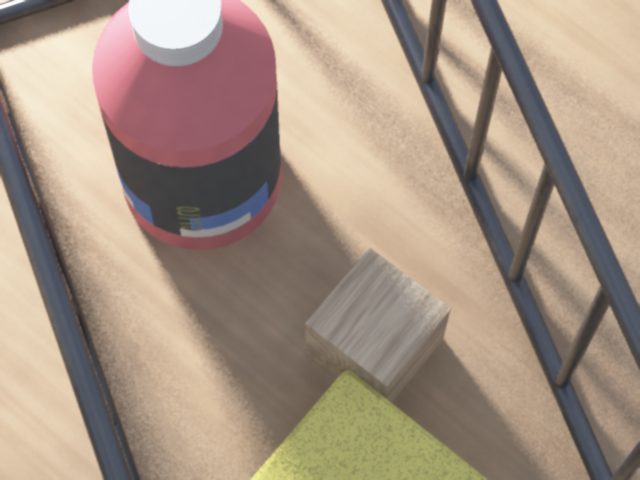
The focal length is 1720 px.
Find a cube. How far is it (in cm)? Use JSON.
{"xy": [377, 326], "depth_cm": 63.4}
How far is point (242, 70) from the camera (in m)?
0.587
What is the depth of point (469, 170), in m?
0.676
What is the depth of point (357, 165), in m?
0.698
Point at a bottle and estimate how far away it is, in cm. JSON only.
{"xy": [191, 117], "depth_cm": 58.4}
